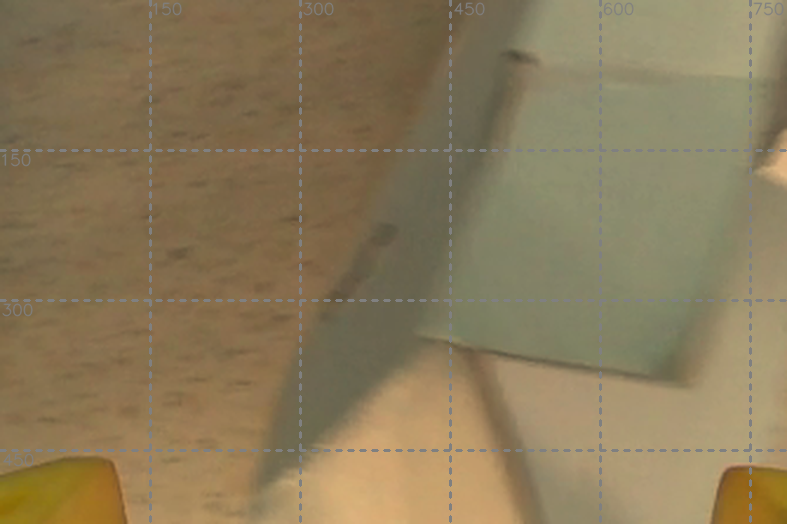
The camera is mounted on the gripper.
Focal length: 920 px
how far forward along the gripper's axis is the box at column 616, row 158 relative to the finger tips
About 0.013m, forward only.
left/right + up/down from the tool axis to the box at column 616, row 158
Translate 0.019m to the right and 0.034m up.
